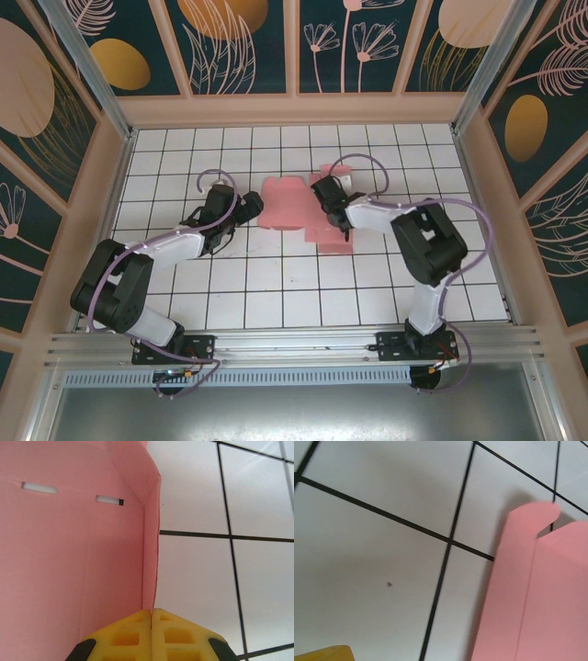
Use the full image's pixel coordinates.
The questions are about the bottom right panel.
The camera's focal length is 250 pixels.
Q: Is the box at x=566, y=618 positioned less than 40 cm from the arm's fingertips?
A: yes
